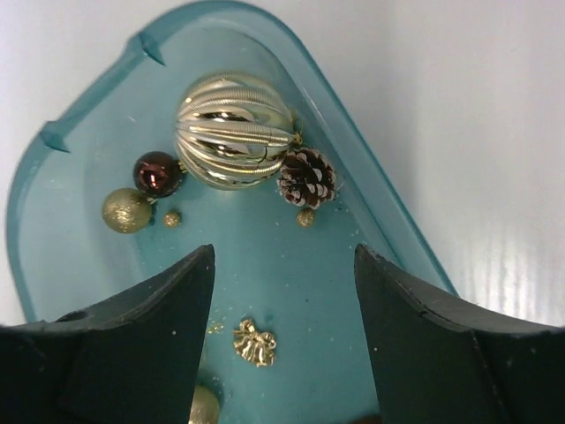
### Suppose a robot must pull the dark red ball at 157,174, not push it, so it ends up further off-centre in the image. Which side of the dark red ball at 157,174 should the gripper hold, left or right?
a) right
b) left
b) left

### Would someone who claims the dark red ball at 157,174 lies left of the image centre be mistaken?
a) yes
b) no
b) no

